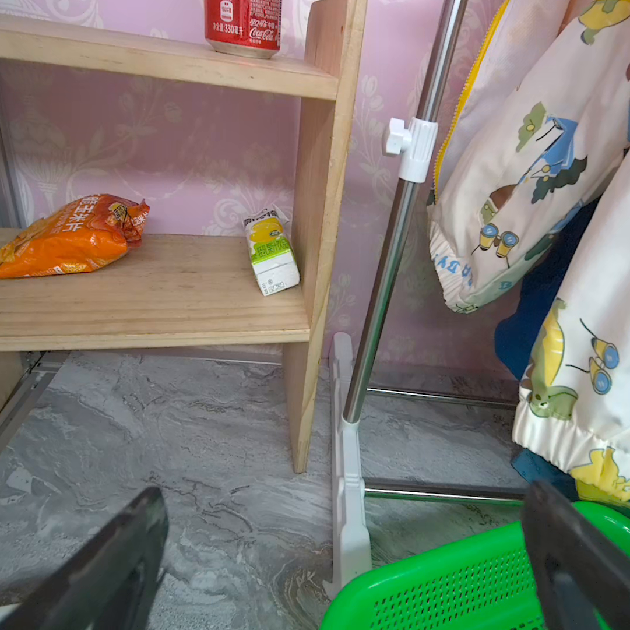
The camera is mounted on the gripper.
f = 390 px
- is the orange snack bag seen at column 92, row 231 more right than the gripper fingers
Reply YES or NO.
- NO
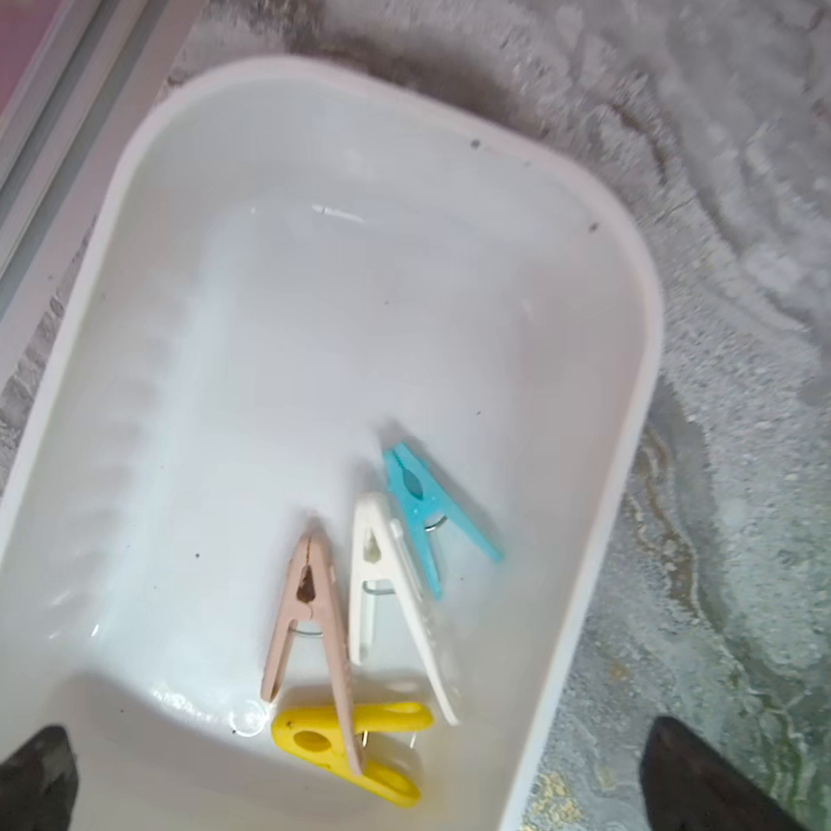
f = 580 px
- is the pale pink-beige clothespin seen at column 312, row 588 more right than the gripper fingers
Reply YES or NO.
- NO
